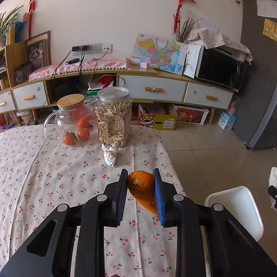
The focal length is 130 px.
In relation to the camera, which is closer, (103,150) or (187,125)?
(103,150)

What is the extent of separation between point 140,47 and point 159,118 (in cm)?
59.3

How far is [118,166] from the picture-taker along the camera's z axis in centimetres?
32.2

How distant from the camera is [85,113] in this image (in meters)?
0.348

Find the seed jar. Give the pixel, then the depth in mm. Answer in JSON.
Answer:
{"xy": [114, 117], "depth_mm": 324}

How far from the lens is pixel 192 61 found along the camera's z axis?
763 millimetres

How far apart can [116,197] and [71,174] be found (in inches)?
10.51

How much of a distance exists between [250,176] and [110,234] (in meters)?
1.015

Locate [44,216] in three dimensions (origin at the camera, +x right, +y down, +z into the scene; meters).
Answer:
(-0.204, 0.168, 0.192)

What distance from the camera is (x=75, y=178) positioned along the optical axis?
0.283m

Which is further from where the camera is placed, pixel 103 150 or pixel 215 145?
pixel 215 145

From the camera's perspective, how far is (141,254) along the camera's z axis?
0.168m

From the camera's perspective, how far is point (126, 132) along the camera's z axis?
1.192 feet

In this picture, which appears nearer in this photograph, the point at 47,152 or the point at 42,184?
the point at 42,184

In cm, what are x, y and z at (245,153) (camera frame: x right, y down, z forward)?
(92.8, 12.8, 86.3)

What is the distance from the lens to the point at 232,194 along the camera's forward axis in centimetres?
34.4

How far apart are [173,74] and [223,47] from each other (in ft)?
1.588

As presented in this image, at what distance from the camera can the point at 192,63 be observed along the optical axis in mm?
772
